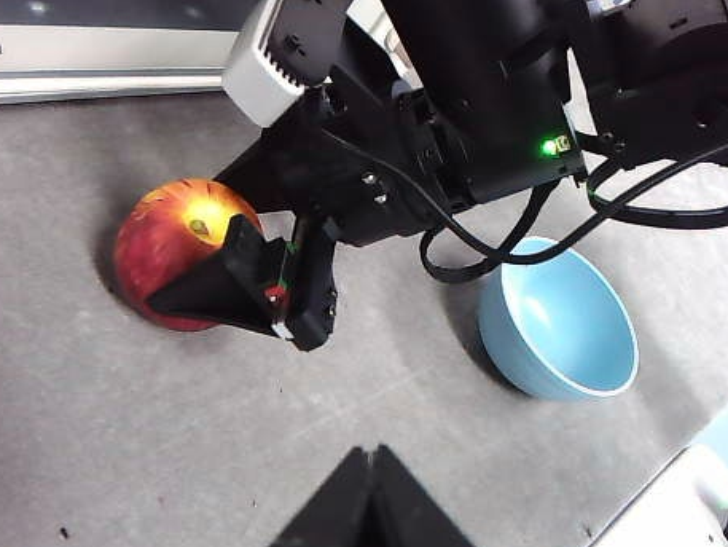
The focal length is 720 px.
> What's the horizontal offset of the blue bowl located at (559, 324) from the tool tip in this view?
140 mm right
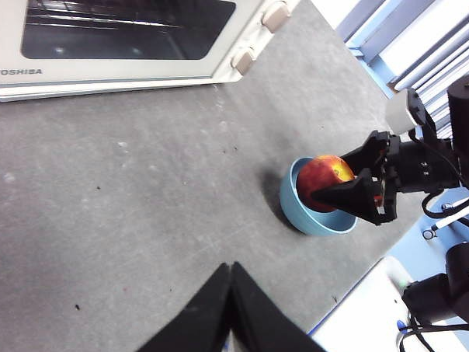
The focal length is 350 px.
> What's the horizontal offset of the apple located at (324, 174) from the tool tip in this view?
120 mm right
